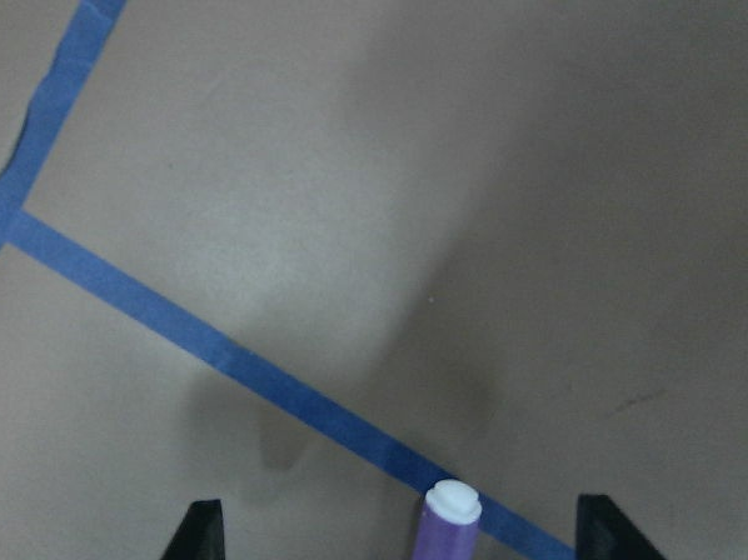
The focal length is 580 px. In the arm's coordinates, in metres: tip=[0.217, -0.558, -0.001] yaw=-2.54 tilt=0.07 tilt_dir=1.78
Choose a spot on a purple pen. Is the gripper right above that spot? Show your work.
Purple pen: pixel (452, 509)
Spot straight below the gripper: (394, 496)
Offset right in the image ≈ 0.015 m
Offset up in the image ≈ 0.002 m
Image right, in the arm's axes = (cos(yaw), sin(yaw)) = (cos(-2.54), sin(-2.54)) = (-0.824, -0.566)
Image up, in the arm's axes = (-sin(yaw), cos(yaw)) = (0.566, -0.824)
Move = offset right * image right + offset up * image up = 0.015 * (-0.824, -0.566) + 0.002 * (0.566, -0.824) = (-0.011, -0.010) m
Goal = tip + move = (0.217, -0.558) + (-0.011, -0.010) = (0.206, -0.568) m
Length of the move = sqrt((-0.011)^2 + (-0.010)^2) = 0.015 m
Lined up (within 0.02 m)? 0.015 < 0.02, so yes
